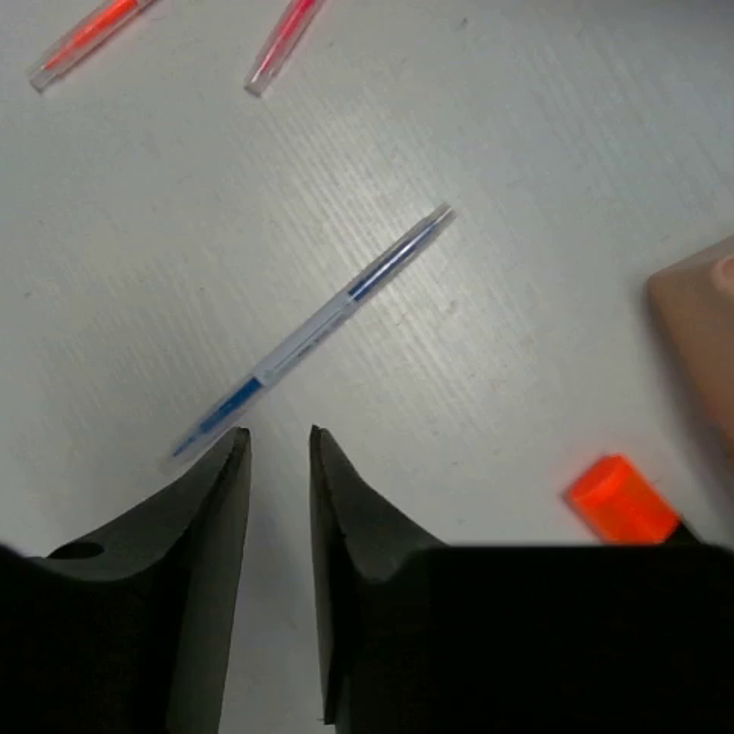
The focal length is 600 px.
Need the left-right offset of the orange pen at [98, 26] wrt the fingertips.
[A] left: 0.078m
[B] right: 0.078m
[A]
Should you shift left or right to be lined up with the blue pen at [332, 314]?
[A] right
[B] left
[A]
What lateral correction lines the TCP up with the orange-capped marker at [612, 496]?
[A] right: 0.123m
[B] left: 0.123m
[A]
how far till the fingertips are even with the orange pen at [98, 26]
[A] 0.088m
[B] 0.179m
[B]
